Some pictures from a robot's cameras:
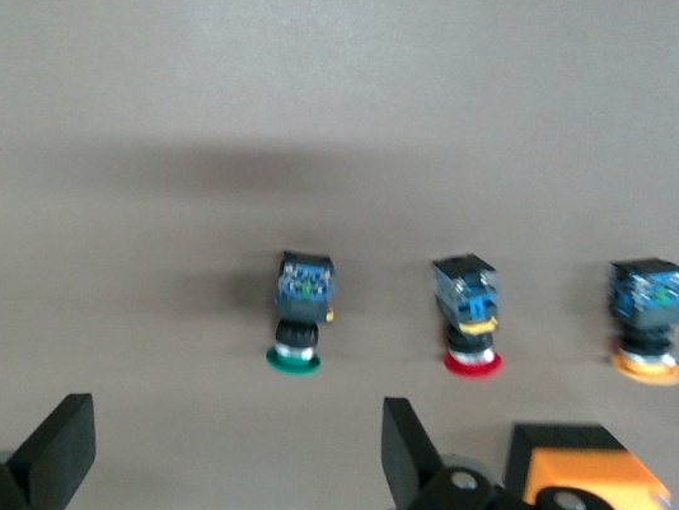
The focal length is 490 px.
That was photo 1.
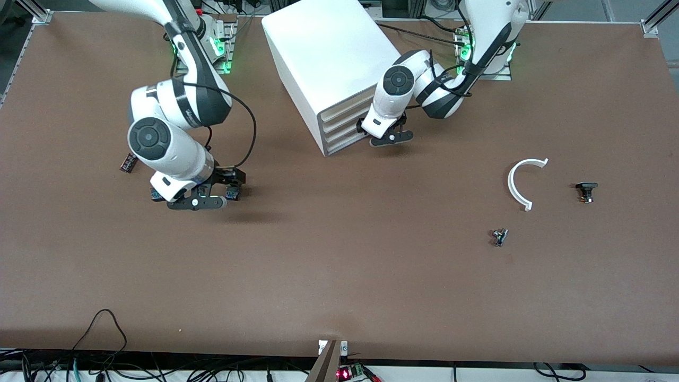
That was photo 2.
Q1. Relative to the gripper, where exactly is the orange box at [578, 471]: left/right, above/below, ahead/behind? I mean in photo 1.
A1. That's 8.6 inches right, 4.8 inches down and 6.0 inches forward.

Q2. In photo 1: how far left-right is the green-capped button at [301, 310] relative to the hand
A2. Close to 1.1 inches right.

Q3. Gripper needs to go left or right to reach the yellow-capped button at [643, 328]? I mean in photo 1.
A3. My answer: right.

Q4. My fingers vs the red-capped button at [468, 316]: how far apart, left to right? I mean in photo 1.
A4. Just about 5.3 inches right.

